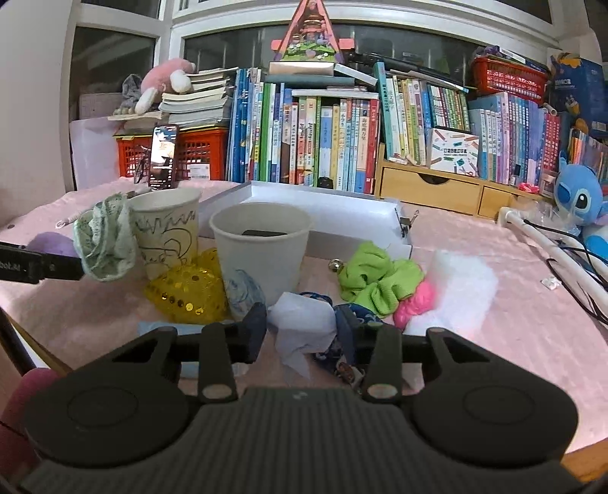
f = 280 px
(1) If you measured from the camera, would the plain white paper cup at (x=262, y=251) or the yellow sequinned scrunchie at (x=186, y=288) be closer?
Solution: The plain white paper cup
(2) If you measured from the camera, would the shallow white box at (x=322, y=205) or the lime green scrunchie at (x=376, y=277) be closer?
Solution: The lime green scrunchie
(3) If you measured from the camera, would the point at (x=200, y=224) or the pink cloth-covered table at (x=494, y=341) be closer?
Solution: The pink cloth-covered table at (x=494, y=341)
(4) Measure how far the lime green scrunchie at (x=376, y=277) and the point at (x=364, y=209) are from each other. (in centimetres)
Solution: 29.9 cm
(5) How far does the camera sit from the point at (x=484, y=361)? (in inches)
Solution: 2.5 in
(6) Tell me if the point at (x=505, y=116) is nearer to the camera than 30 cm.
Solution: No
